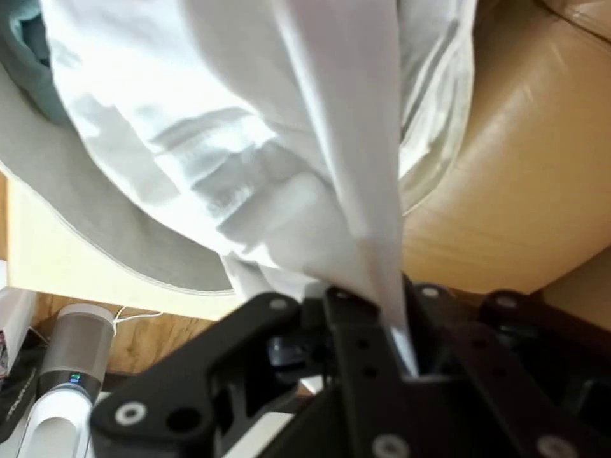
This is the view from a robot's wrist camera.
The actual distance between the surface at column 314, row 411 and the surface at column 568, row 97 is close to thirty-two inches.
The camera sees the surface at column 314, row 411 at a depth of three inches.
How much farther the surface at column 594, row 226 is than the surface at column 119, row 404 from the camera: thirty-five inches.
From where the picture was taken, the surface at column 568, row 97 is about twenty-nine inches away.
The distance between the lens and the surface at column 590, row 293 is forty-two inches.
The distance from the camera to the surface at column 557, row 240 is thirty-nine inches.
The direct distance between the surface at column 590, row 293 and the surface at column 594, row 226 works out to seven inches.
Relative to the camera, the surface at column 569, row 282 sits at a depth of forty-four inches.
